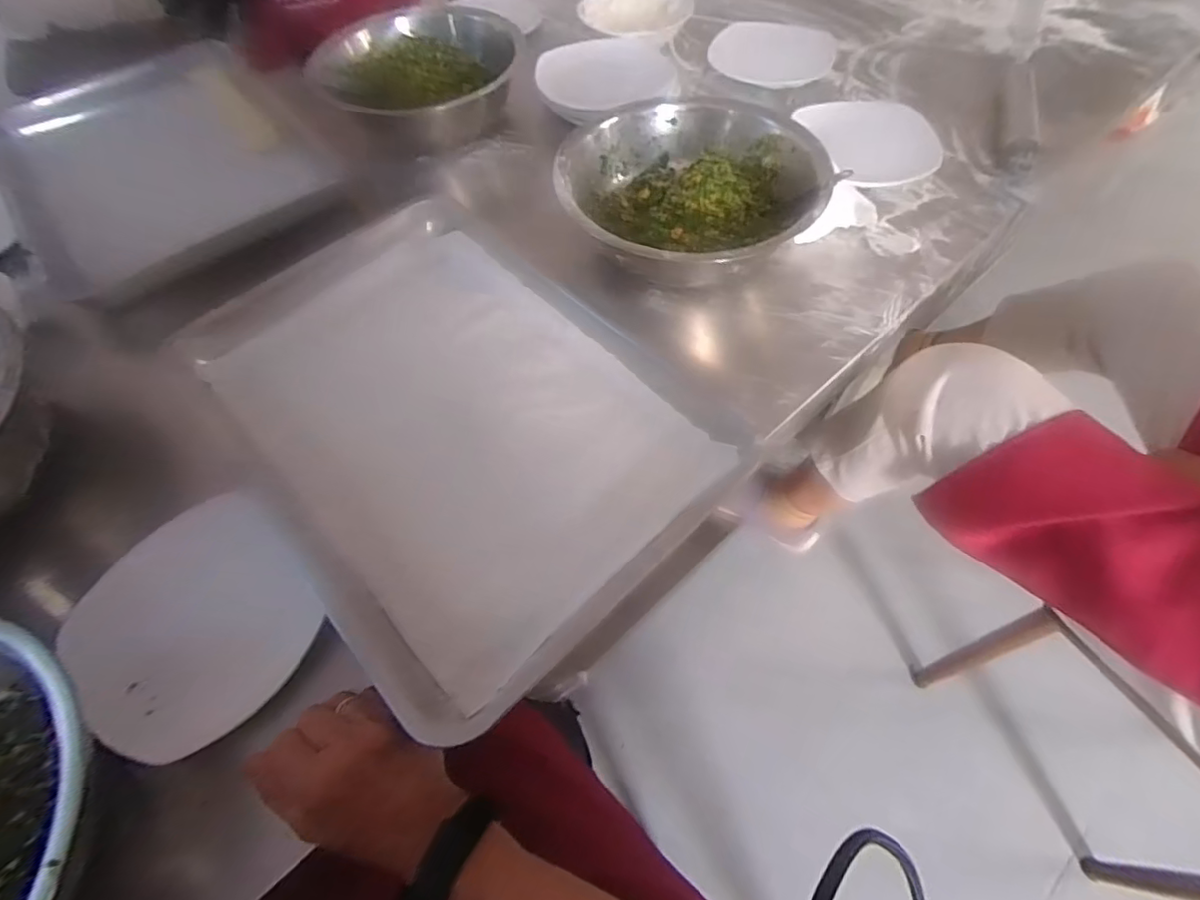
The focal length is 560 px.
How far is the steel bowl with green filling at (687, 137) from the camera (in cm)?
62.8
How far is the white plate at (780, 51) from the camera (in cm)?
86.6
